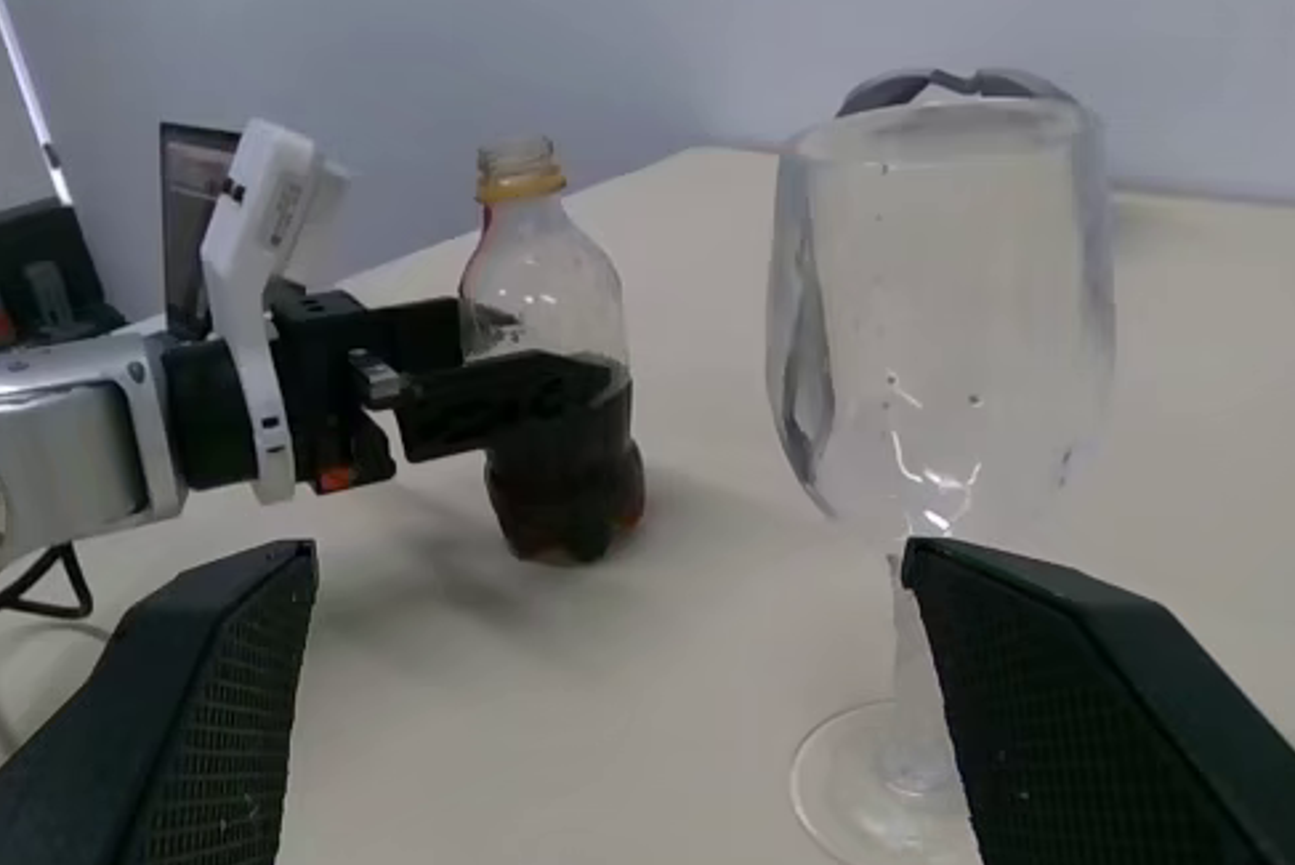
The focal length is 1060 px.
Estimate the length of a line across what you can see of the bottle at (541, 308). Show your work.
Real span: about 14.8 cm
Edges: (521, 142), (572, 562)
Span in pixels = sqrt((572 - 521)^2 + (562 - 142)^2) = 423 px
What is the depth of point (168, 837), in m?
0.064
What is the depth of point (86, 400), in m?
0.305
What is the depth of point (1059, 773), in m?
0.076
